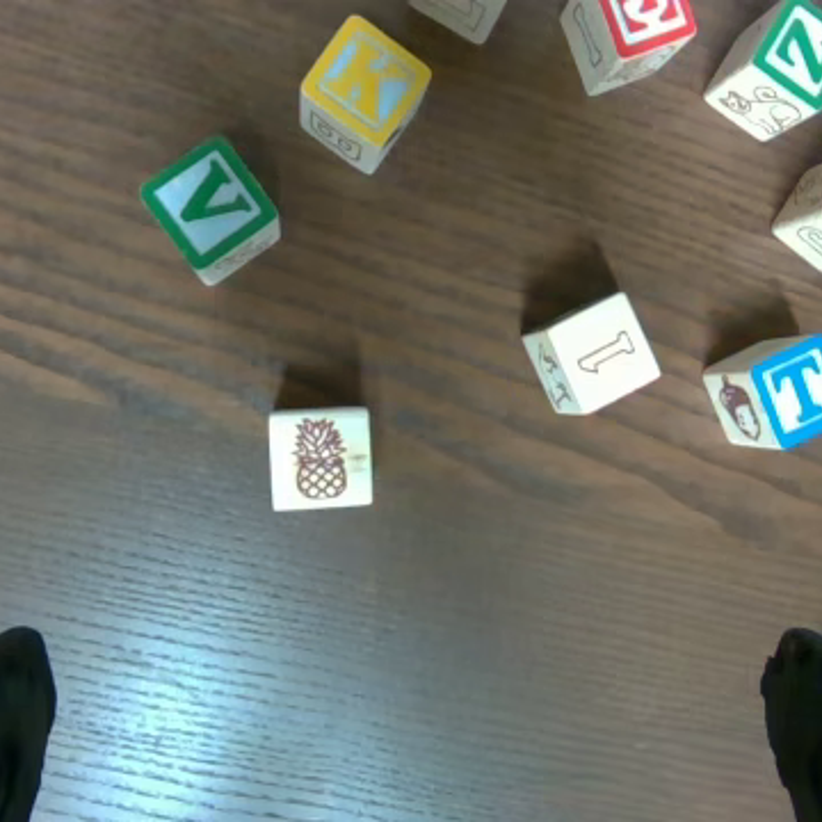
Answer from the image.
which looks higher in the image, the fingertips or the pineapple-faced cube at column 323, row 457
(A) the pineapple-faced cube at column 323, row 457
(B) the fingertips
A
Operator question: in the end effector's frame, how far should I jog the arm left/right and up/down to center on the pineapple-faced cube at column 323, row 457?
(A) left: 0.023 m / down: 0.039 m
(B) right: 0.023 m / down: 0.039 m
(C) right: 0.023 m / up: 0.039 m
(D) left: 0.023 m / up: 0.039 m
A
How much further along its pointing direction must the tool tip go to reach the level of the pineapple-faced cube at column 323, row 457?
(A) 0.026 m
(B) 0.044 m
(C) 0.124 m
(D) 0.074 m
C
